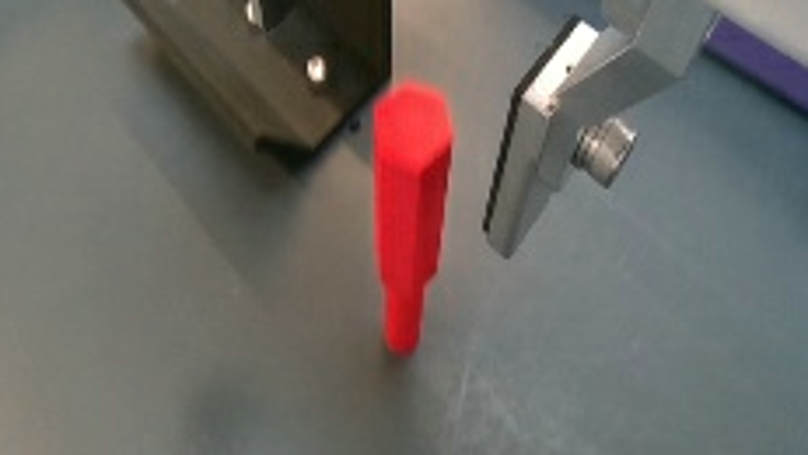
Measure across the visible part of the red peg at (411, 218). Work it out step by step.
True size: about 2.0 cm
Opposite edges: (376, 218), (442, 218)
Size in pixels = 442 - 376 = 66 px
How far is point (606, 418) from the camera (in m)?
0.210
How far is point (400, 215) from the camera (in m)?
0.157
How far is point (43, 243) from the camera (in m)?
0.256
